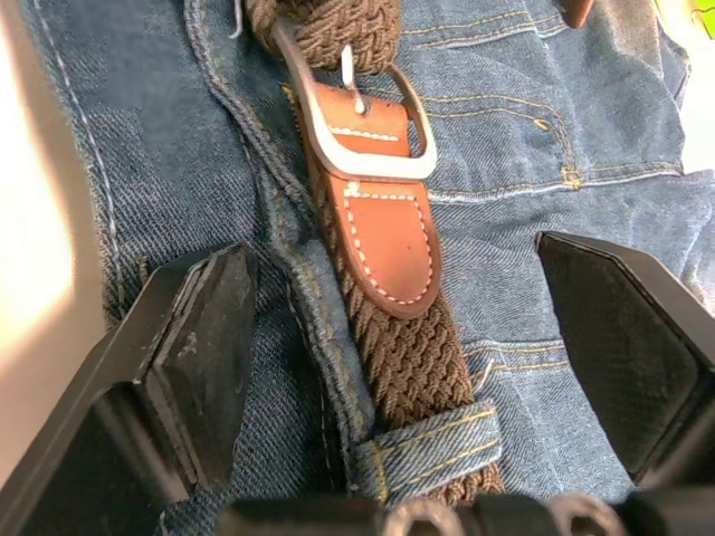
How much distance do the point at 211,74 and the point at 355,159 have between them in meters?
0.04

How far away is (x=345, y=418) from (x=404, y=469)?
0.61 inches

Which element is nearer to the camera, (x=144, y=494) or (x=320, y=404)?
(x=144, y=494)

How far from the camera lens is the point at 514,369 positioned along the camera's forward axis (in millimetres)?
140

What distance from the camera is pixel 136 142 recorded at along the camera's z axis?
0.09 m

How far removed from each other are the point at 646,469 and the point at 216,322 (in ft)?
0.24

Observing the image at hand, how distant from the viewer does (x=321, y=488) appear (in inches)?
3.78

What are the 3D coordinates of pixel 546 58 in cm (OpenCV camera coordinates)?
(9.1, -10.0, 21.0)

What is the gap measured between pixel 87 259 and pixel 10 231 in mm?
14

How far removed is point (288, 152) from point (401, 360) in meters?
0.06

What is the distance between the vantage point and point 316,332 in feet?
0.30

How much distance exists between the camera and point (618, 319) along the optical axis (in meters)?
0.07

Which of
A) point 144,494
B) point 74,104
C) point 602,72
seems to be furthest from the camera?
point 602,72

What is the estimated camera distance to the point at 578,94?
0.767ft

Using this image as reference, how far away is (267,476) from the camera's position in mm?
91

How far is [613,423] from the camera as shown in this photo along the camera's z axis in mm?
75

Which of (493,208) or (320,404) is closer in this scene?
(320,404)

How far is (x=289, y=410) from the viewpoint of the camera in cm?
9.6

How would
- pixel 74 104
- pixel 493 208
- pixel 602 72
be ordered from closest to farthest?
pixel 74 104 → pixel 493 208 → pixel 602 72

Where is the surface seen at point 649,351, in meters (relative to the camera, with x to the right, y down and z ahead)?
(0.044, 0.013, 0.065)

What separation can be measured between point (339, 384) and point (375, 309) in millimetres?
18

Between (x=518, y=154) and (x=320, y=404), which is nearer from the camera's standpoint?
(x=320, y=404)

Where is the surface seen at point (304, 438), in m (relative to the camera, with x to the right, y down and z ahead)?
(-0.012, 0.038, 0.097)
